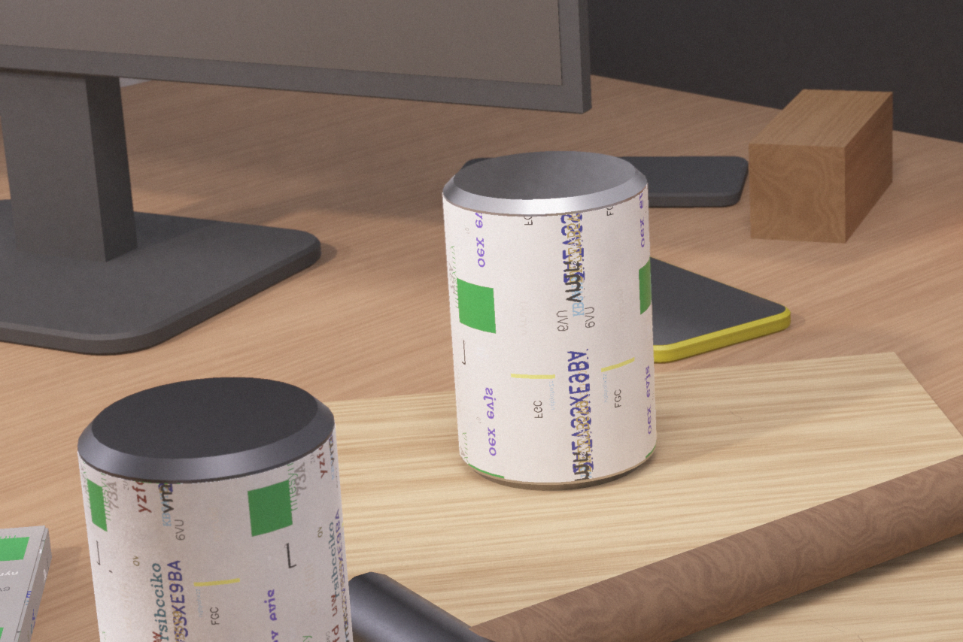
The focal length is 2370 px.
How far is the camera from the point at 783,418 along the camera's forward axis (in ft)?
3.01

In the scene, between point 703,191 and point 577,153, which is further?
point 703,191

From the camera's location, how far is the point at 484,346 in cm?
85.0

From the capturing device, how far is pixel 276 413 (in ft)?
1.99

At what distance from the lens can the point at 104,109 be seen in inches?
44.20

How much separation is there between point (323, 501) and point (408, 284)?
0.51 metres

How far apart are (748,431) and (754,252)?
232 mm

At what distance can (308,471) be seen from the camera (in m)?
0.59

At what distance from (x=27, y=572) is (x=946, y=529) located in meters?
0.31

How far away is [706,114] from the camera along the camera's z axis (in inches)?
54.53

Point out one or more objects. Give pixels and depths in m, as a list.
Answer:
- can (551, 318): 0.837 m

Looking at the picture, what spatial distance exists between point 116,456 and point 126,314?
18.75 inches

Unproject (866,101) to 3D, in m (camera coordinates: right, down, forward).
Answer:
(0.194, -0.111, 1.196)

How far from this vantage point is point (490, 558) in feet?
2.65

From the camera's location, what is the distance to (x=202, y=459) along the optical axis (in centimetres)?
58.1

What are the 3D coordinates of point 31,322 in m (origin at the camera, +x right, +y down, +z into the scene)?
(-0.200, 0.001, 1.055)

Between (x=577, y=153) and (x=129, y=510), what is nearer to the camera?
(x=129, y=510)

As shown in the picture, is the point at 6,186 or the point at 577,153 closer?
the point at 577,153
